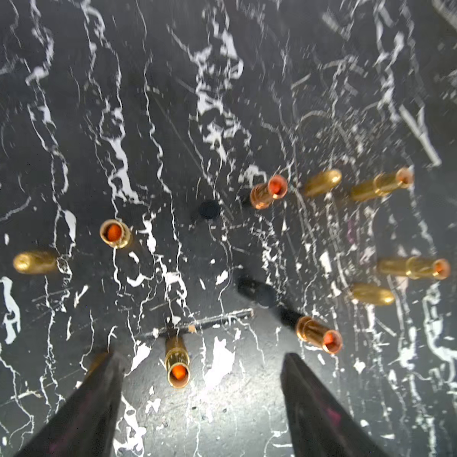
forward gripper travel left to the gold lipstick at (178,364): 0.061 m
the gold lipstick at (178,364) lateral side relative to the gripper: left
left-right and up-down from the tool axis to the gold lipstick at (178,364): left 0.020 m, down 0.084 m
